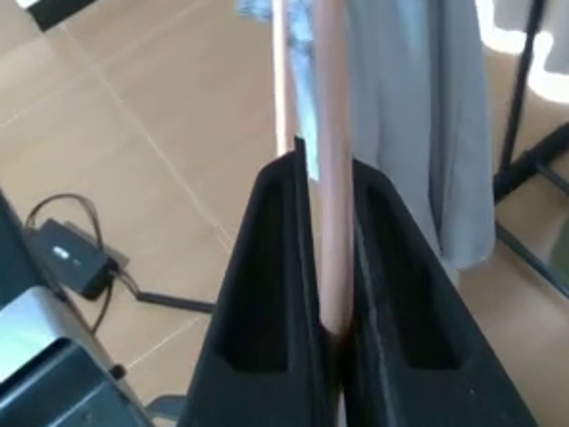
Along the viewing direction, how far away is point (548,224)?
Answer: 1.17 m, roughly.
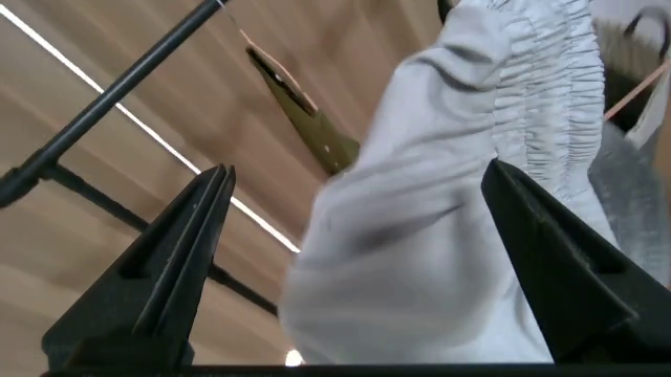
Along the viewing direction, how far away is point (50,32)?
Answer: 0.55 m, roughly.
